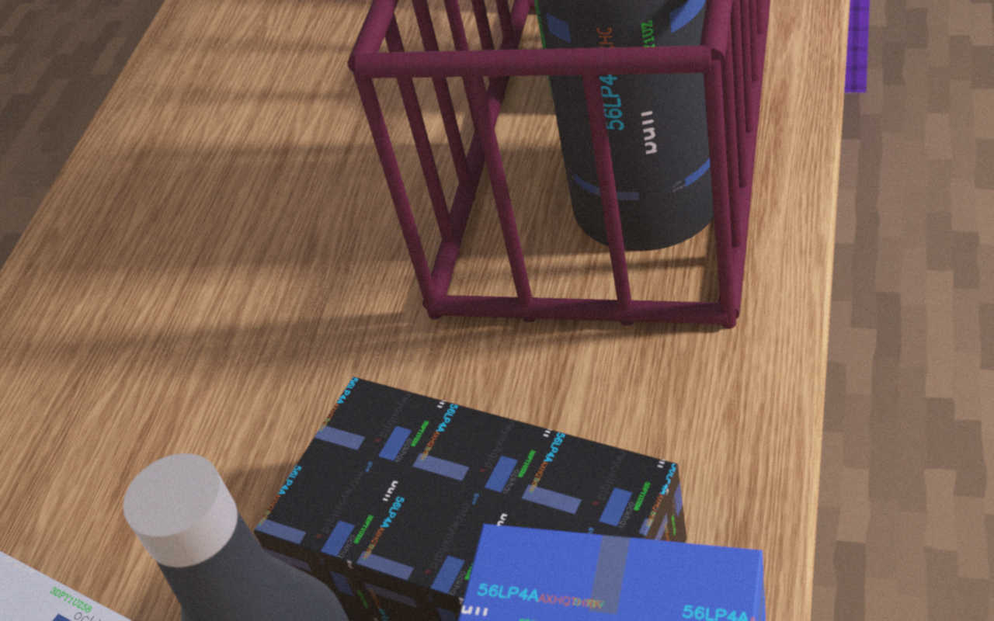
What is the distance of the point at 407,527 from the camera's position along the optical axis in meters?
0.58

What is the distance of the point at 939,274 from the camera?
1.52 metres

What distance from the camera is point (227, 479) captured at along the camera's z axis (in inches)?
27.57

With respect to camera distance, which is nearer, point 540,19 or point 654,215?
point 540,19

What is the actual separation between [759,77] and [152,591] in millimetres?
467

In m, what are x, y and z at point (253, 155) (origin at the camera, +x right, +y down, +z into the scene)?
(-0.160, -0.102, 0.880)

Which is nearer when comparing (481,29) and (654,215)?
(654,215)

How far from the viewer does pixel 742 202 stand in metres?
0.75

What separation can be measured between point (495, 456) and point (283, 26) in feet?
1.60

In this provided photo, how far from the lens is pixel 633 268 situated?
0.75 meters

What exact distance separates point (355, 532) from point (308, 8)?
0.52 m

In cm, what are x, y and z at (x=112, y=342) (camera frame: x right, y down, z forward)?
(-22.6, 1.9, 78.4)

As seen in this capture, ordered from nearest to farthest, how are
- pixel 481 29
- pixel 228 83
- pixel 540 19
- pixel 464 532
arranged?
pixel 464 532, pixel 540 19, pixel 481 29, pixel 228 83

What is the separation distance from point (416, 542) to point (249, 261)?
290mm

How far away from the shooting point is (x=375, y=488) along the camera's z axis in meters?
0.60

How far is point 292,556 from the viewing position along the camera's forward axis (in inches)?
23.68

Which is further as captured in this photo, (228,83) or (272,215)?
(228,83)

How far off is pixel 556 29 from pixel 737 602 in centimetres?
33.7

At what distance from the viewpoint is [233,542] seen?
412mm

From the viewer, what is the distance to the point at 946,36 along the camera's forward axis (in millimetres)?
1799

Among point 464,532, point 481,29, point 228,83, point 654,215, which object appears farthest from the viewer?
point 228,83

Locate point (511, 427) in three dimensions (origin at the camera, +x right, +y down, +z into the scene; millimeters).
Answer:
(7, 54, 613)

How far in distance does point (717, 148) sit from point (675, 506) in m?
0.17
